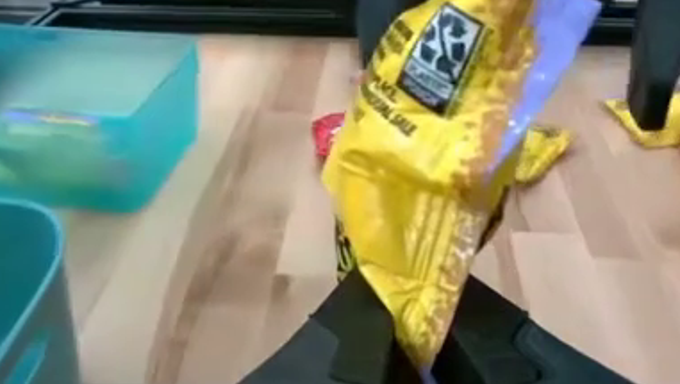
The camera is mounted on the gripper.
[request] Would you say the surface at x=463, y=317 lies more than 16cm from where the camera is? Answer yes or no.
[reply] no
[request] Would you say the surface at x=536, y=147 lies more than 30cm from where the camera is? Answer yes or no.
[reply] yes
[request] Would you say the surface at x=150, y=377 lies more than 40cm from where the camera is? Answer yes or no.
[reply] no
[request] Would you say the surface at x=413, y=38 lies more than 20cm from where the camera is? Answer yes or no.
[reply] no
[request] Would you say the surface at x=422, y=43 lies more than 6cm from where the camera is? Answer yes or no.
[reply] yes
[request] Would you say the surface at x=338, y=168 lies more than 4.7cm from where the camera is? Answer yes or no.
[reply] yes
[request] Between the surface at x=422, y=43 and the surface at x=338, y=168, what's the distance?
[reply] around 2.3cm
